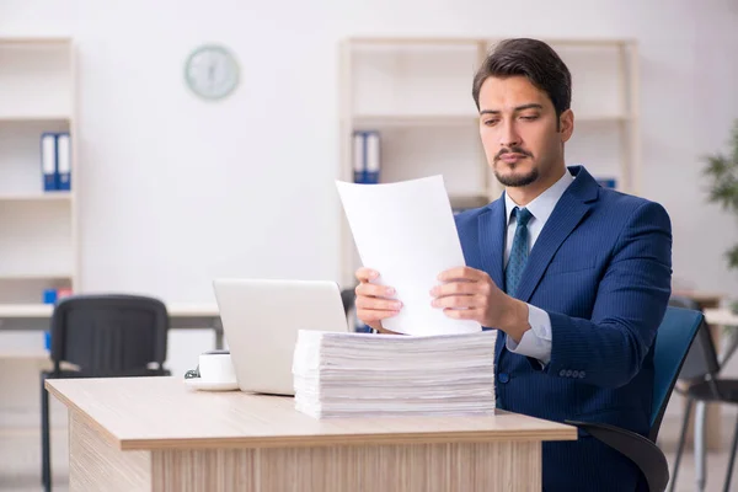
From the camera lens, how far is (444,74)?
6922 millimetres

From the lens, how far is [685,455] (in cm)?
554

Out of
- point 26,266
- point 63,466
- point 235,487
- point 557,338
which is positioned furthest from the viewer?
point 26,266

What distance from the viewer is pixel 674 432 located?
20.9 feet

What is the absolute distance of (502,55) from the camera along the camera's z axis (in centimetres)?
201

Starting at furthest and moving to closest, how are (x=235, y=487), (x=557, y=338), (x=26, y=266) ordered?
1. (x=26, y=266)
2. (x=557, y=338)
3. (x=235, y=487)

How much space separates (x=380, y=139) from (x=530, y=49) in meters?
4.89

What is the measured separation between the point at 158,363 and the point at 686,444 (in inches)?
111

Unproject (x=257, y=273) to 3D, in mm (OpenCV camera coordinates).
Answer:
(-654, 163, 6676)

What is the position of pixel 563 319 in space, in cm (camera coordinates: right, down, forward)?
(30, 11, 173)

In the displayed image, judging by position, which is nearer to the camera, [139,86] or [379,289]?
[379,289]

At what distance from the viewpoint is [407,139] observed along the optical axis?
22.6 feet

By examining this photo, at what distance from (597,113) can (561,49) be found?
453 millimetres

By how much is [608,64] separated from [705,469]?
3.28 meters

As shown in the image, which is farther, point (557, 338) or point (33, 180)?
point (33, 180)

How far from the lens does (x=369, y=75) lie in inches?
270

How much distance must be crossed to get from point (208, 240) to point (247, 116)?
2.53 ft

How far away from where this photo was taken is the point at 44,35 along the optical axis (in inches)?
258

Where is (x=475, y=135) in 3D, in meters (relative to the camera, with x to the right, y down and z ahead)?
(0.65, -0.67, 6.91)

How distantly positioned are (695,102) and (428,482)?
6.07m

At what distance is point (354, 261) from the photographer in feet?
22.4

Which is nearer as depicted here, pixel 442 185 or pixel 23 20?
pixel 442 185

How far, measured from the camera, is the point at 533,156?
2027 millimetres
